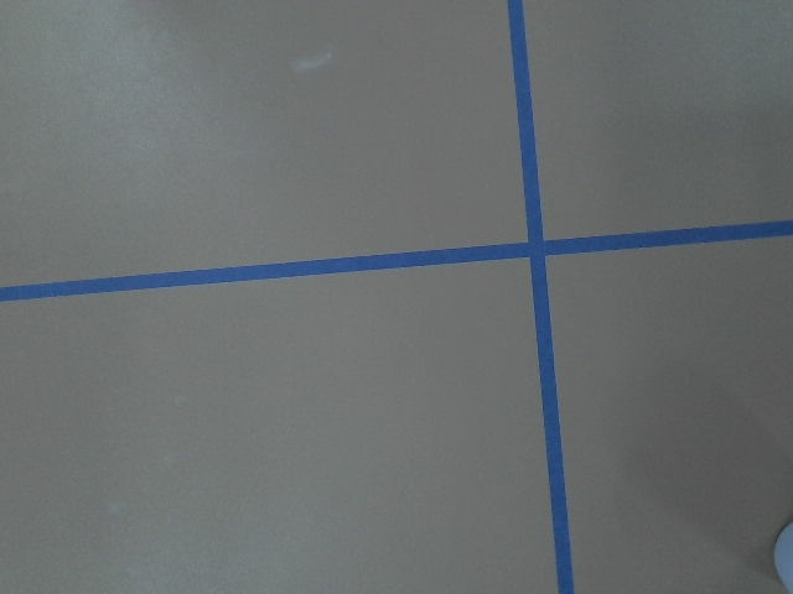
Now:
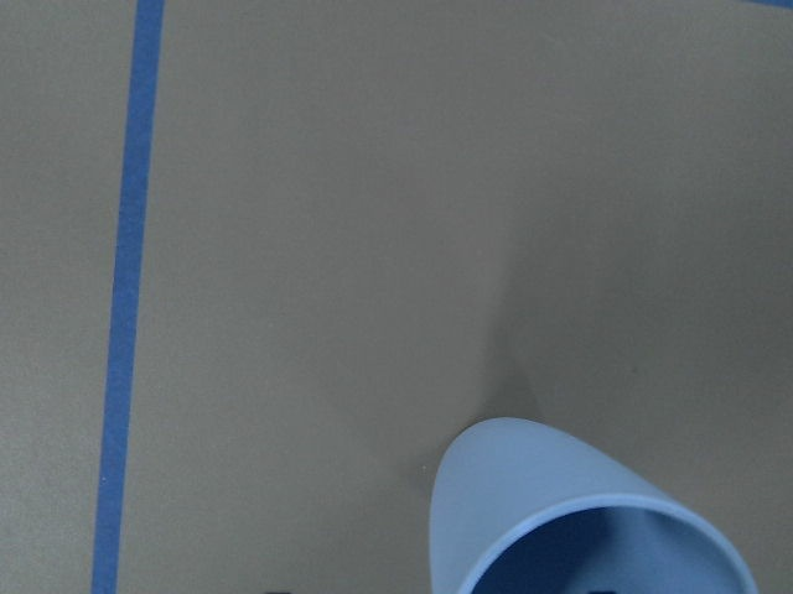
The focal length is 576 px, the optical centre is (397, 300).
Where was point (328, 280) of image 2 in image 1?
[676, 447]
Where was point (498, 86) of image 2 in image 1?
[755, 312]
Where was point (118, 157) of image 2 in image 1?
[539, 398]
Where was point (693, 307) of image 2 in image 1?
out of view
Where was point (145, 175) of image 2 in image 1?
[556, 405]
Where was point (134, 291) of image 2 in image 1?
[561, 474]
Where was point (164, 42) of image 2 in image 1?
[553, 329]
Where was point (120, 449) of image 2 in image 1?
[568, 573]
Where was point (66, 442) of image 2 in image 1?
[535, 573]
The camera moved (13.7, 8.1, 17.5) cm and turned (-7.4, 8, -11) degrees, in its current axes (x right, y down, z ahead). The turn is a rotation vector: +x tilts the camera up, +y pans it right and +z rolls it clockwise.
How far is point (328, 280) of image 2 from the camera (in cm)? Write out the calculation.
Same point in image 1: (676, 447)
Lens distortion: small
Corrected for the turn = (676, 447) rotated by (7.4, -8, 11) degrees = (553, 404)
Parallax in x = 553 - 328 = 225 px
Pixels from centre = 553 - 397 = 156 px
Depth = (focal length × move right - pixels from centre × move ahead) / parallax = (576 × 13.7 - 156 × 17.5) / 225 = (7891.2 - 2730) / 225 = 5161.2 / 225 = 22.9 cm
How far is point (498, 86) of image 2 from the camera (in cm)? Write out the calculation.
Same point in image 1: (755, 312)
Lens distortion: small
Corrected for the turn = (755, 312) rotated by (7.4, -8, 11) degrees = (651, 296)
Parallax in y = 296 - 86 = 210 px
Pixels from centre = 296 - 300 = -4 px
Depth = (focal length × move down - pixels from centre × move ahead) / parallax = (576 × 8.1 - (-4) × 17.5) / 210 = (4665.6 - (-70)) / 210 = 4735.6 / 210 = 22.6 cm
